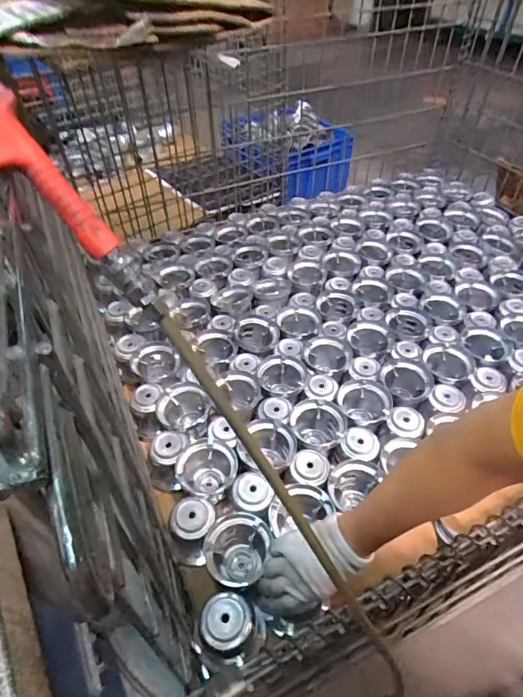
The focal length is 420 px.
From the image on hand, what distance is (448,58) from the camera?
3.502 ft

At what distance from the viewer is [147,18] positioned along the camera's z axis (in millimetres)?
542

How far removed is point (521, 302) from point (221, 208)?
95.9 cm

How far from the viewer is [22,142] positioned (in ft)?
0.807

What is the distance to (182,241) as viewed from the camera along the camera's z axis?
1075 millimetres

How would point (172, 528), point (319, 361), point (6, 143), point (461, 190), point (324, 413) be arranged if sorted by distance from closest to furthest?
point (6, 143) → point (172, 528) → point (324, 413) → point (319, 361) → point (461, 190)

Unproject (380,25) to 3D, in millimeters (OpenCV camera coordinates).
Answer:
(284, -775, 1007)

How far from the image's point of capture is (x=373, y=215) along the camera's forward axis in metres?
1.122

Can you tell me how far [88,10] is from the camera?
538 mm

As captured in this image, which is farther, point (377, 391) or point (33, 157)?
point (377, 391)

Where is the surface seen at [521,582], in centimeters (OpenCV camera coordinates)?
(49.6, 44.8, 80.4)

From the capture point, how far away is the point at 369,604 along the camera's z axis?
431 millimetres

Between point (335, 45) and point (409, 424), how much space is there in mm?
1012

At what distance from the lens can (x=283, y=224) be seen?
3.605 feet

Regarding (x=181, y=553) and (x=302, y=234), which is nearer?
(x=181, y=553)

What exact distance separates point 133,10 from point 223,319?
0.500m

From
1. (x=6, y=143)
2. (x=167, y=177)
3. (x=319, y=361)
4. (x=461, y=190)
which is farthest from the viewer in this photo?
(x=167, y=177)

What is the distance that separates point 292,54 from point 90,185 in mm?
618

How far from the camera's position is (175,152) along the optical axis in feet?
3.803

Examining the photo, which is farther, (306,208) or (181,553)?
(306,208)

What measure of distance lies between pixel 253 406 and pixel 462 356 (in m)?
0.400

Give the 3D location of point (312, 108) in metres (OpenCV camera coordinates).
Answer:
(0.196, -0.918, 1.611)

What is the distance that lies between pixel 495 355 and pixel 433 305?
0.161m
